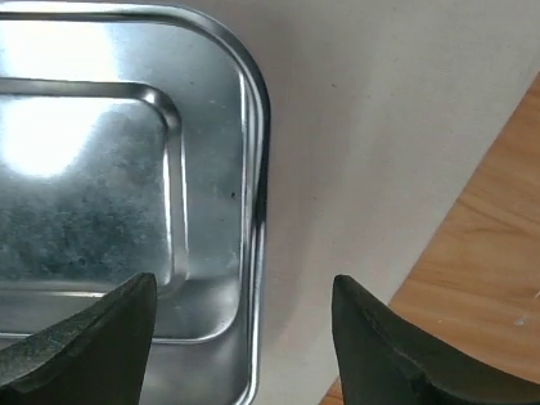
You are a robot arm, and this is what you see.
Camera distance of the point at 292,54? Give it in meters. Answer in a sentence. Seen from the camera, the point at 292,54 lies at a depth of 0.175 meters.
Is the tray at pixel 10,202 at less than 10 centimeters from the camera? No
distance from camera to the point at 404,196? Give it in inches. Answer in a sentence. The range from the camera to the point at 404,196 is 7.9 inches.
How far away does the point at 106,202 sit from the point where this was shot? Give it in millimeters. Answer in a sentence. In this image, the depth of the point at 106,202 is roughly 199 millimeters.
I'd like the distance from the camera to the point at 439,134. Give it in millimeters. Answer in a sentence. The z-distance from the camera to the point at 439,134 is 189 millimeters.
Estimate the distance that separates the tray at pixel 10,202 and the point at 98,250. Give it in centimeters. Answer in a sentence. The Euclidean distance from the tray at pixel 10,202 to the point at 98,250 measures 3.9 centimeters.
